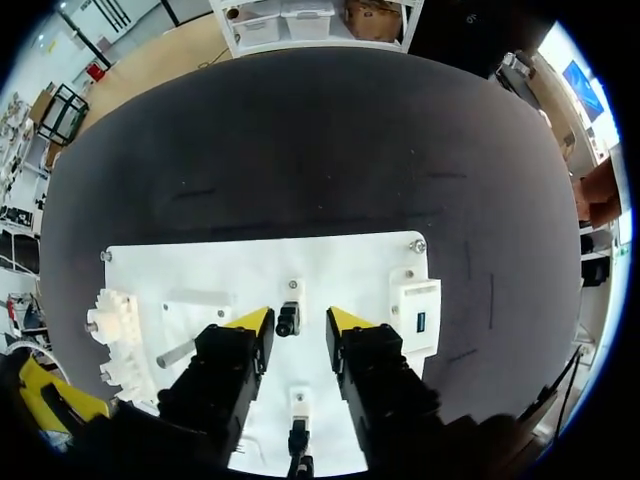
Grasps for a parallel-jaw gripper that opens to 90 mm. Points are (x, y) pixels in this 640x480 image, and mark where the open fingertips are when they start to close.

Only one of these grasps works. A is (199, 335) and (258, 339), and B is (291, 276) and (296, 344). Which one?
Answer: B

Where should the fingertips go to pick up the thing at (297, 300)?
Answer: [[267, 300], [318, 301]]

